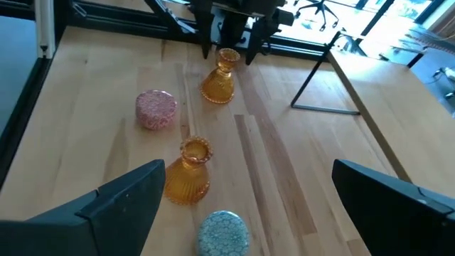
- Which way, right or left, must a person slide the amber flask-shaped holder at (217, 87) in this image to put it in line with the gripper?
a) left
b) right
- b
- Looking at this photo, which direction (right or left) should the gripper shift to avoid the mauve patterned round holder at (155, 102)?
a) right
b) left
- a
